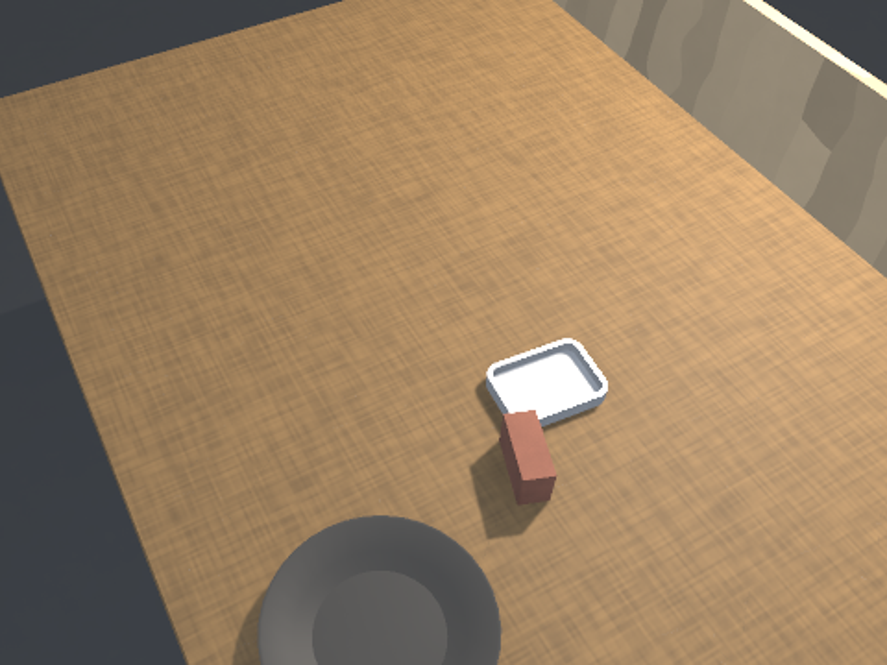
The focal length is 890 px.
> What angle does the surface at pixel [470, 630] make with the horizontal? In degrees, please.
approx. 28°
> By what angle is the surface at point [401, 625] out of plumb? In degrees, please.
approx. 90°
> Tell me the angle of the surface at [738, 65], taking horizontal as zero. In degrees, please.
approx. 90°
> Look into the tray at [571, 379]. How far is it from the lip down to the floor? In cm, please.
approx. 1.1 cm
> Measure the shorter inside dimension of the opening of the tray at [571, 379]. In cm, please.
approx. 6.5 cm
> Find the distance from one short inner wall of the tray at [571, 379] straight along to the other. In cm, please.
approx. 9.5 cm
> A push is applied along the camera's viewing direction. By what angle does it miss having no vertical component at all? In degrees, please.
approx. 51°
